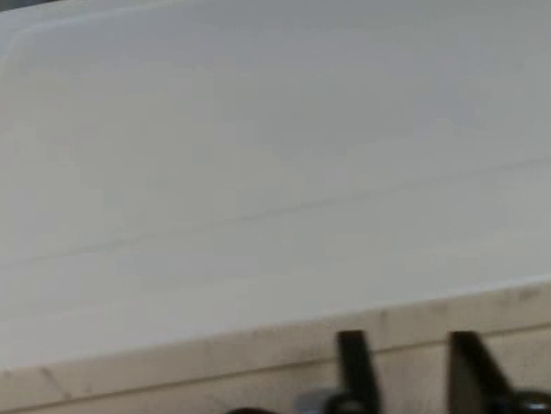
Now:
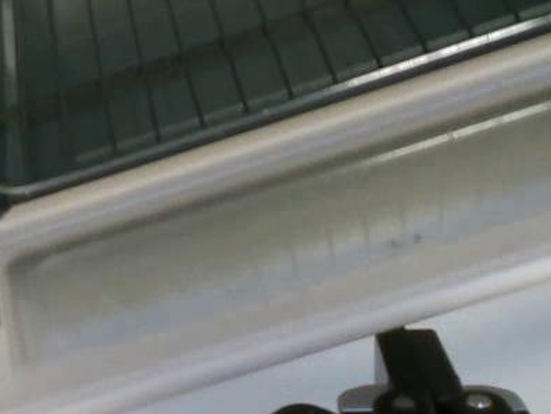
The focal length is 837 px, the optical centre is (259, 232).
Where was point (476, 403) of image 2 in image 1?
on the gripper
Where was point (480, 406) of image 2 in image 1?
on the gripper
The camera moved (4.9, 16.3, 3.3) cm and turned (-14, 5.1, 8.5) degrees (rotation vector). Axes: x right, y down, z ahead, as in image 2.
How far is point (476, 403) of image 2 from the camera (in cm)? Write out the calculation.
Same point in image 1: it moves with the camera, so can't triangulate
Depth by eye: about 13.9 cm
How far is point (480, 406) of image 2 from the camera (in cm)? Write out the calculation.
Same point in image 1: it moves with the camera, so can't triangulate
Depth by eye: about 13.8 cm
